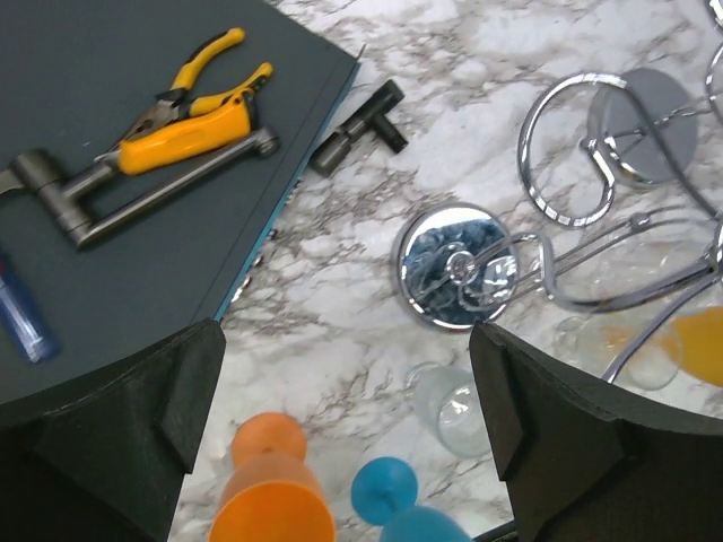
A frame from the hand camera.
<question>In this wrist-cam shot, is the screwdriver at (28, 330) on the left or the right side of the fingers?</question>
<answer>Left</answer>
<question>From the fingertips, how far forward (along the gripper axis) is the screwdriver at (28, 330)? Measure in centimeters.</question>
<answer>11.5 cm</answer>
